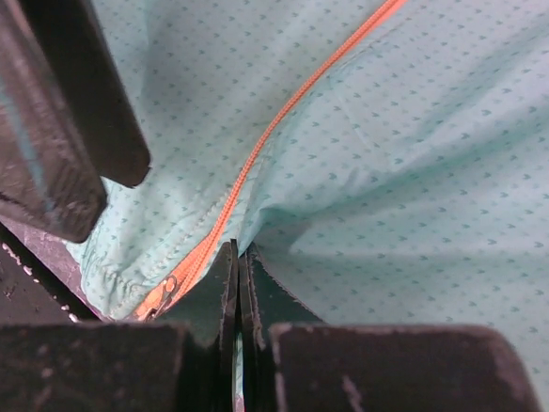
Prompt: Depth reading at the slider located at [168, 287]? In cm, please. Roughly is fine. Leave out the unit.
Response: 18

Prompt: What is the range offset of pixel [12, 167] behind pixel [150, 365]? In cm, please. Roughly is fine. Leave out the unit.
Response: 5

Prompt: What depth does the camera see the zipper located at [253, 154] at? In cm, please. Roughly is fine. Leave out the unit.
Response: 18

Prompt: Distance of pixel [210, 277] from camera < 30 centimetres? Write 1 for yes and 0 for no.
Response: 1

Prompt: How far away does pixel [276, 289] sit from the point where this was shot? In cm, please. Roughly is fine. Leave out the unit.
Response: 10

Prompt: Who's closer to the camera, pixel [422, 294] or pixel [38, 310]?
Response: pixel [422, 294]

